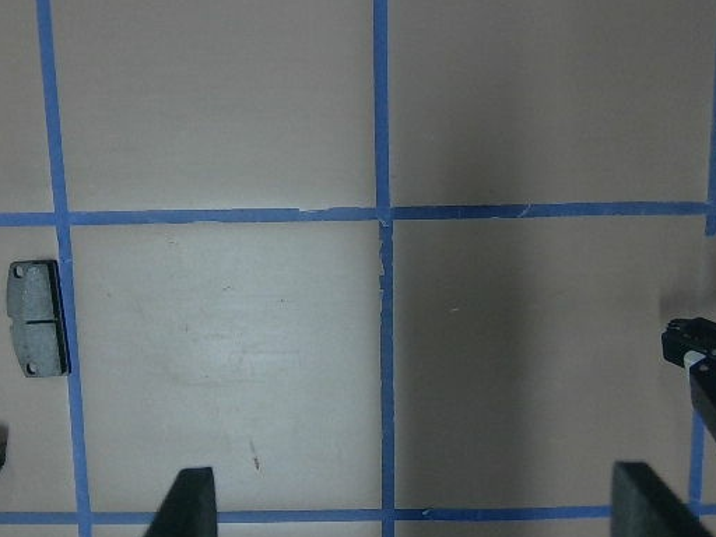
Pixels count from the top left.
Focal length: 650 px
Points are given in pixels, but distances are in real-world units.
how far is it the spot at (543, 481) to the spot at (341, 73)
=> 0.348 m
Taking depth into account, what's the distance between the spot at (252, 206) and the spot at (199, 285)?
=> 0.073 m
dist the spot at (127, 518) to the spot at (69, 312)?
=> 0.171 m
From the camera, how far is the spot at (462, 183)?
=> 0.474 m
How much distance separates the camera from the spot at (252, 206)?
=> 0.478 m
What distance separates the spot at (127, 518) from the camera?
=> 0.521 m
